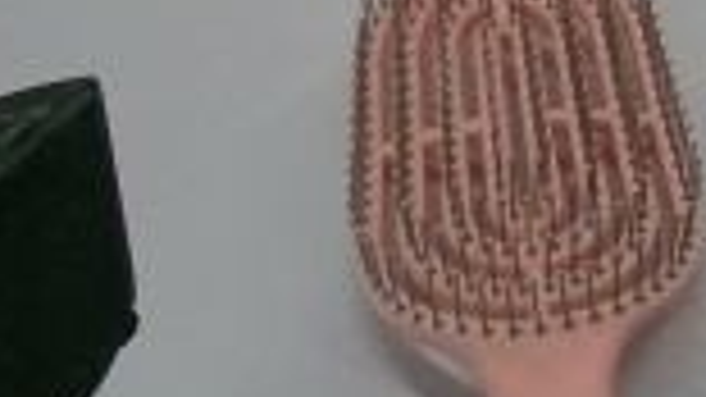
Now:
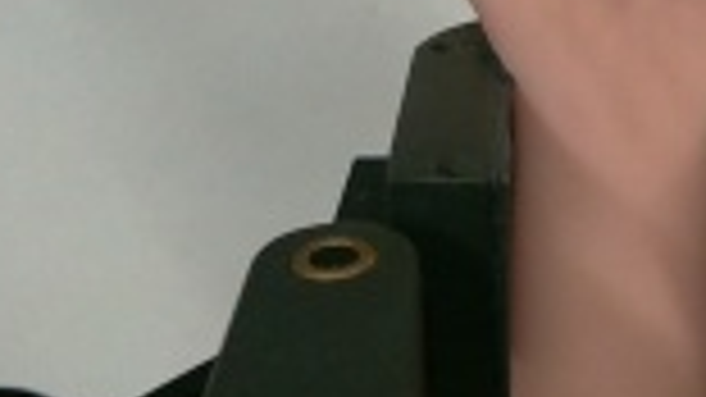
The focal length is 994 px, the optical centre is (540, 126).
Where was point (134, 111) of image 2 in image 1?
out of view
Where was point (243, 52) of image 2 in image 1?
out of view
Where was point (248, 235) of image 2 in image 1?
out of view
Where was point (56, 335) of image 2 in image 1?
out of view
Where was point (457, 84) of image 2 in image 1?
on the gripper
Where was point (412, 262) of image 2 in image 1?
on the gripper
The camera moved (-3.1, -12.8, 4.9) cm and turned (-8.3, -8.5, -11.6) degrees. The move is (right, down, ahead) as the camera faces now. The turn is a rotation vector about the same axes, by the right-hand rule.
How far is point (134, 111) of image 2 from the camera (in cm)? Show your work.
Same point in image 1: out of view, so can't triangulate
Depth by eye ≈ 25.4 cm
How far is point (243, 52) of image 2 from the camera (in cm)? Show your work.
Same point in image 1: out of view, so can't triangulate
Depth by eye ≈ 26.2 cm
